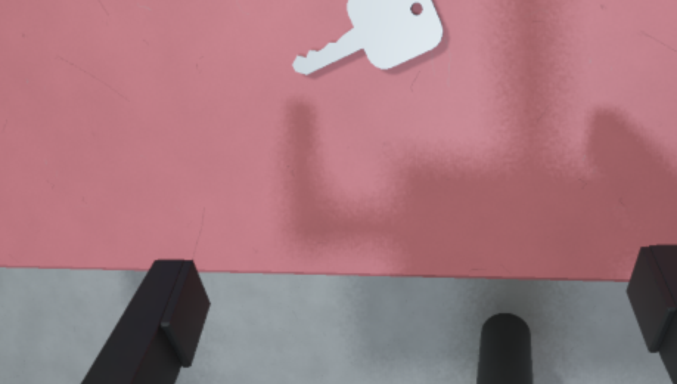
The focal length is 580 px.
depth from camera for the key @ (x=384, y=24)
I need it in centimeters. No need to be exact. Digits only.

18

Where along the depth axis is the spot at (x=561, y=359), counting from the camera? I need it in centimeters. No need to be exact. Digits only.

100

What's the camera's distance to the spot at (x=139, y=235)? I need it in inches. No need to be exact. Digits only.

9

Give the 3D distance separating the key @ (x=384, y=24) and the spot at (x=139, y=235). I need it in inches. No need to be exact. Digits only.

5

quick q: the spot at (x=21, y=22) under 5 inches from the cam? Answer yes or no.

No.

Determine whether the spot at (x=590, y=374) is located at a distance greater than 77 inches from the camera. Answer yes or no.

No.

